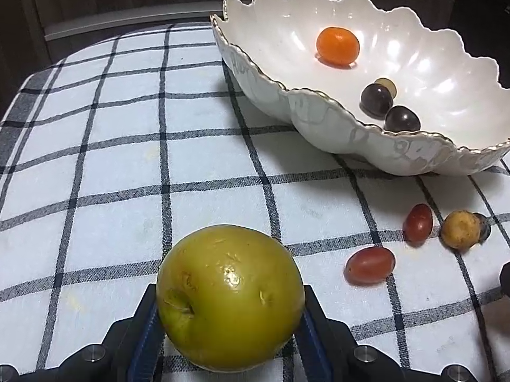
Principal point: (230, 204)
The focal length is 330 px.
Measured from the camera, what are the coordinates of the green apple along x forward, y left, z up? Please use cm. (8.1, -0.1, -2.2)
